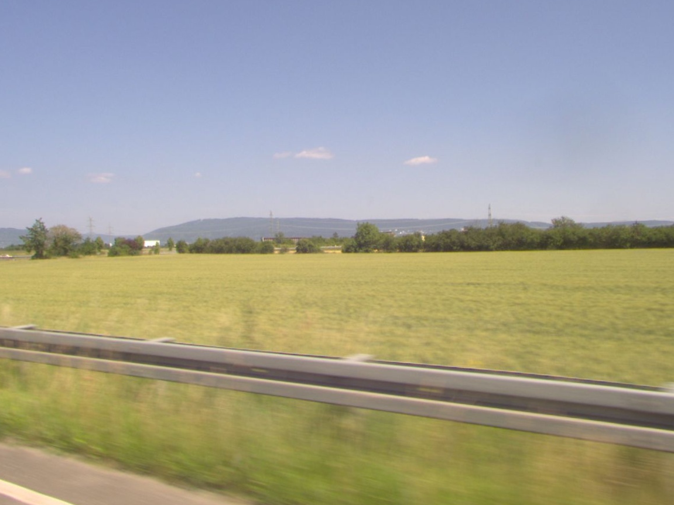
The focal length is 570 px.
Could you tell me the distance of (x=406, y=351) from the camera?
40.1 ft

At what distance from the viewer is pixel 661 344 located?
13397mm

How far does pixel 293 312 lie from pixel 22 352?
1593cm

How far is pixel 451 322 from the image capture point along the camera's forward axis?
18.5 meters

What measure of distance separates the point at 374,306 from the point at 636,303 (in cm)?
966

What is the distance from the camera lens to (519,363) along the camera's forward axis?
10.4 metres

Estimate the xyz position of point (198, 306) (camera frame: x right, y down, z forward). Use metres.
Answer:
(-5.76, 2.18, 23.85)

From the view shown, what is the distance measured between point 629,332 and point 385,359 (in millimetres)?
8603

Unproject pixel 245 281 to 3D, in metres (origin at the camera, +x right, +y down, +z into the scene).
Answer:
(-6.49, 2.01, 40.57)

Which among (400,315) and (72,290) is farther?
(72,290)

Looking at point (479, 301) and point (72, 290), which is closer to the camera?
point (479, 301)

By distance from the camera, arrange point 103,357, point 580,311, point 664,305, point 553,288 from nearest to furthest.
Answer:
point 103,357, point 580,311, point 664,305, point 553,288

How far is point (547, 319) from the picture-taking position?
18175mm

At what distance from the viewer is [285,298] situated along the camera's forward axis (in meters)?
26.2

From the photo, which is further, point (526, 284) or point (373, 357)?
point (526, 284)

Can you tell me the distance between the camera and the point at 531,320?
18.3m

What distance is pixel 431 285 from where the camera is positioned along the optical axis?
3384 cm

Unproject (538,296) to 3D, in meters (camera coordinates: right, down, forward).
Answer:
(8.60, 1.84, 24.79)

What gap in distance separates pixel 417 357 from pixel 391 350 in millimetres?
790

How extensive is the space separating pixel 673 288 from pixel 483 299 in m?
10.7

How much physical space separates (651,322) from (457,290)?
12441 mm

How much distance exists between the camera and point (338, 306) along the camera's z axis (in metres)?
22.7

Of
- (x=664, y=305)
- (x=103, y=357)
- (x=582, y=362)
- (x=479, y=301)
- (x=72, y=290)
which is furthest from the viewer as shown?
(x=72, y=290)
